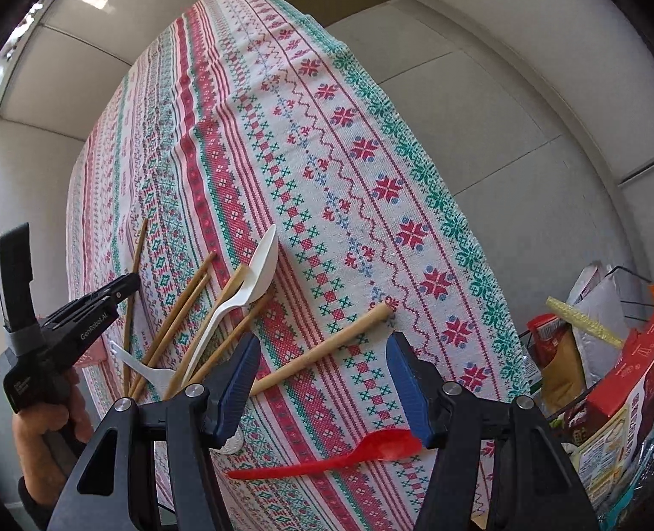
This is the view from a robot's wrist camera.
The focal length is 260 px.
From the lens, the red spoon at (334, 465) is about 14 centimetres away.
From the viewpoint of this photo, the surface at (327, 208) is 15 centimetres away.
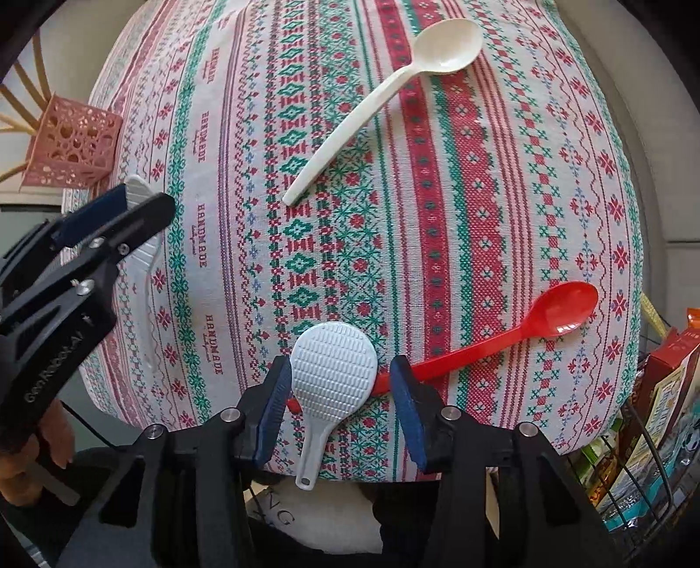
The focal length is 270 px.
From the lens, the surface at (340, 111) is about 12 centimetres away.
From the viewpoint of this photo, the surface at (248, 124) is 13 centimetres away.
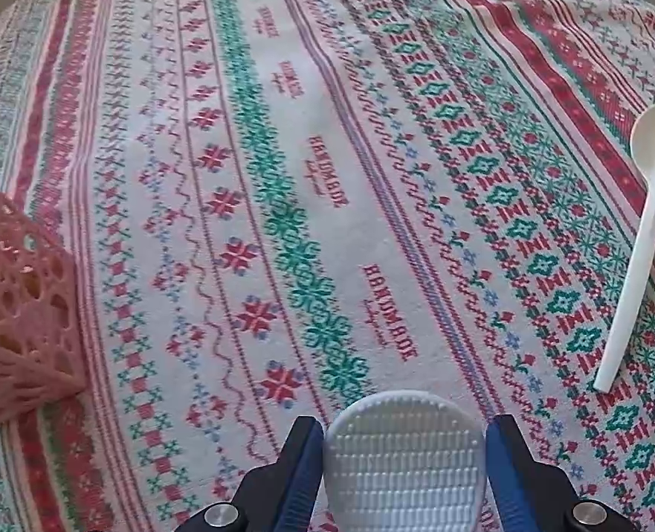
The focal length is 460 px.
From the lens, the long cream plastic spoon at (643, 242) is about 16 centimetres away.
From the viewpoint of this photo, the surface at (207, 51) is 27 centimetres away.
